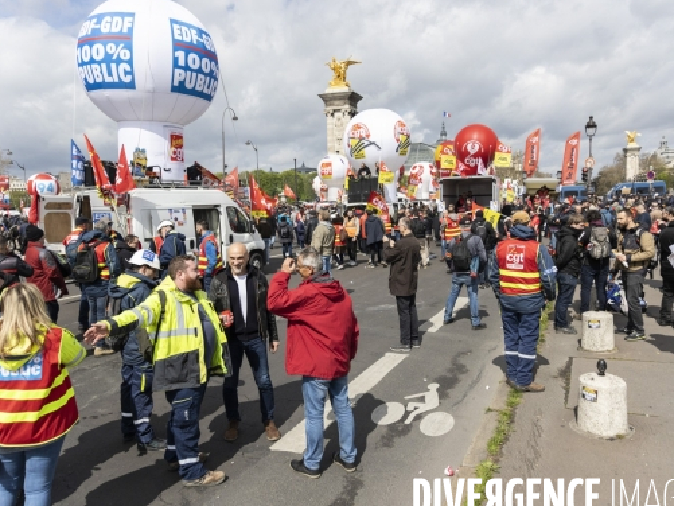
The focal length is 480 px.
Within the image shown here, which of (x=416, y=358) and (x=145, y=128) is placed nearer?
(x=416, y=358)

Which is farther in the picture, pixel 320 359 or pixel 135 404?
pixel 135 404

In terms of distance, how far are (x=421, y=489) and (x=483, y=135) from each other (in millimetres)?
20060

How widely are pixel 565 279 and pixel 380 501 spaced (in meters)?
4.97

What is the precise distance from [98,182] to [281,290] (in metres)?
8.90

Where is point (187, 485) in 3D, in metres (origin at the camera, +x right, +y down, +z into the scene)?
(-1.09, 1.71, 3.58)

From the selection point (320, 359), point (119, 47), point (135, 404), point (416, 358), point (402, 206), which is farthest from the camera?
point (402, 206)

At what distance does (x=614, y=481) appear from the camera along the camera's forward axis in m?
3.32

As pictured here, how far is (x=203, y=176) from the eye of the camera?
17.2 metres

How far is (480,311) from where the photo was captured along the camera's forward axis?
8.93 metres

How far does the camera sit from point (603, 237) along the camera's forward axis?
22.7 ft

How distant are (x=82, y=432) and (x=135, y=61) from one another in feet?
43.5

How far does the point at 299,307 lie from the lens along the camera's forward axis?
348cm

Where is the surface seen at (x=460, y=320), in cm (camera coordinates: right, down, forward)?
(218, 119, 829)

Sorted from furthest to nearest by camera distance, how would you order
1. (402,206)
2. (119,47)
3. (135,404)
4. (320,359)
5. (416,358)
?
1. (402,206)
2. (119,47)
3. (416,358)
4. (135,404)
5. (320,359)

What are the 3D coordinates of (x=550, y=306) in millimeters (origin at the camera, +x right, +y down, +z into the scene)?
(4104, 1019, 8962)

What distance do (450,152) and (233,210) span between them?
1571 cm

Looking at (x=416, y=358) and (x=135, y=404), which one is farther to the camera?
(x=416, y=358)

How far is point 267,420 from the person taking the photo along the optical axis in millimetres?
4277

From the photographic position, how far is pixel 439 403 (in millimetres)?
4979

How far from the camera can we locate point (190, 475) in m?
3.54

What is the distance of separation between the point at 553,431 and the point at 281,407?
8.64 ft

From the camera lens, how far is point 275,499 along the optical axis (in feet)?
11.2
